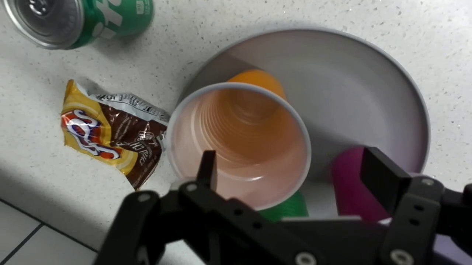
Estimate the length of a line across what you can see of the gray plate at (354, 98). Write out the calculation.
Real size ~ 22.2 cm
Edges: (233, 45), (424, 164)
Apparent size = sqrt((424 - 233)**2 + (164 - 45)**2) = 225 px
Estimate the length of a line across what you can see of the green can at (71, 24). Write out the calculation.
Real size ~ 10.4 cm
Edges: (14, 24), (149, 24)
Apparent size = 149 - 14 = 135 px
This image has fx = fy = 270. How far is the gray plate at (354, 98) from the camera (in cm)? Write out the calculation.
Distance from the camera = focal length * real size / apparent size = 270 * 22.2 / 225 = 26.6 cm
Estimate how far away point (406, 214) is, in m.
0.085
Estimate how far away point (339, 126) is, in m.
0.278
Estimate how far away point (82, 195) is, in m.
0.386
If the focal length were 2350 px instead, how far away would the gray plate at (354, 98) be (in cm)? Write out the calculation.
Distance from the camera = focal length * real size / apparent size = 2350 * 22.2 / 225 = 231.9 cm
